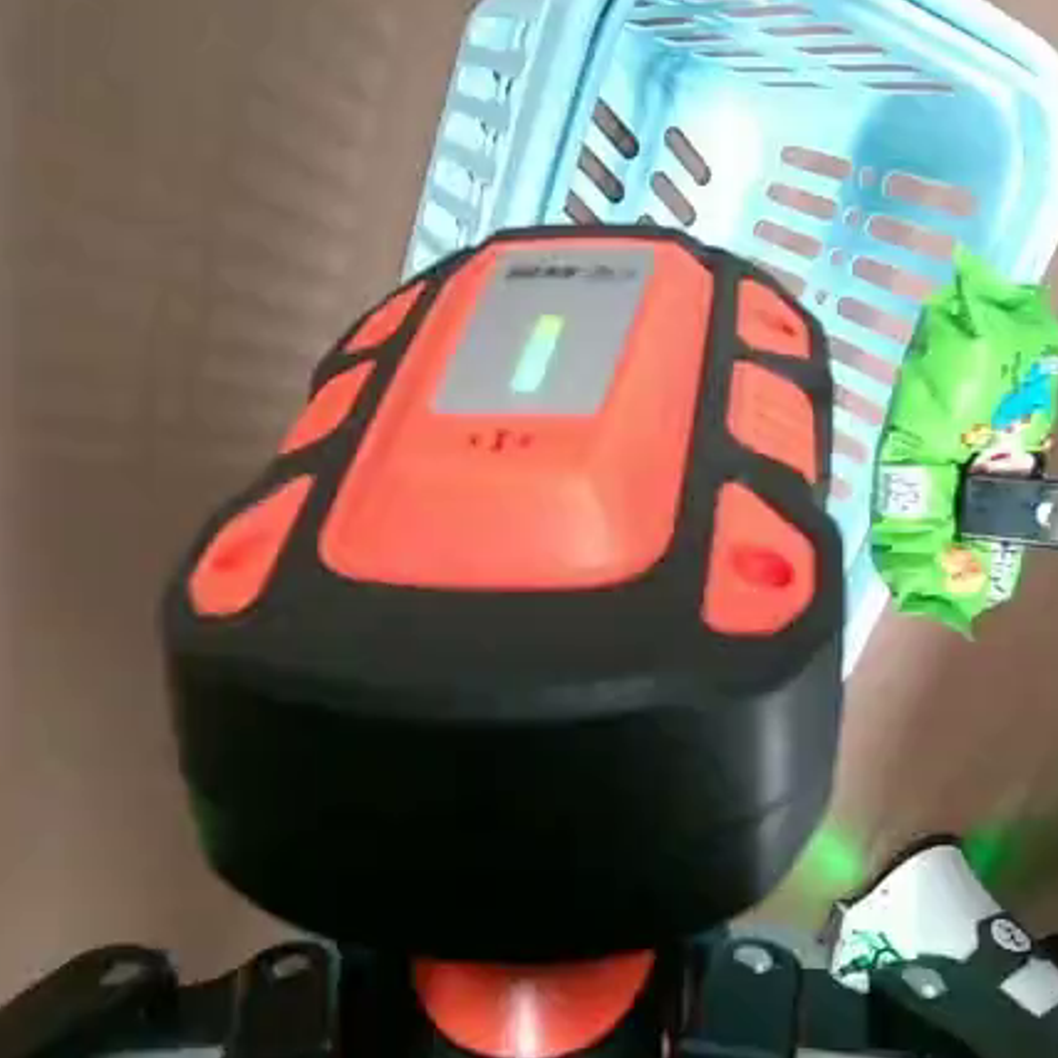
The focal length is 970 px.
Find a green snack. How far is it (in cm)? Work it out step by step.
Pixel: (974, 405)
Opposite edges: (887, 422), (1033, 458)
Size in pixels = √((1033 − 887)² + (458 − 422)²) = 150 px
Physical size ≈ 5.6 cm
Depth = focal length × physical size / size in pixels = 970 × 5.6 / 150 = 36.2 cm
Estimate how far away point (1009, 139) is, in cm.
37.4
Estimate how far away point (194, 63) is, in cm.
37.4
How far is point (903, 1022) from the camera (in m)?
0.103
